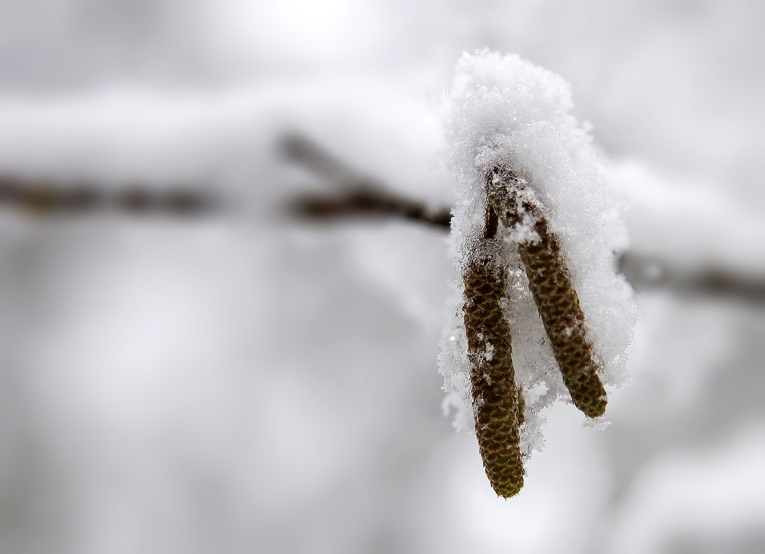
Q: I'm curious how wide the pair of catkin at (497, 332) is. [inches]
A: Roughly 0.4 inches
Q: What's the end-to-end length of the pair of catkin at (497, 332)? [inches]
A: Roughly 1.1 inches
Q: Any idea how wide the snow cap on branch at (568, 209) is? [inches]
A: Roughly 0.6 inches
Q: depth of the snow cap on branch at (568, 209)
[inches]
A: Roughly 2.5 inches
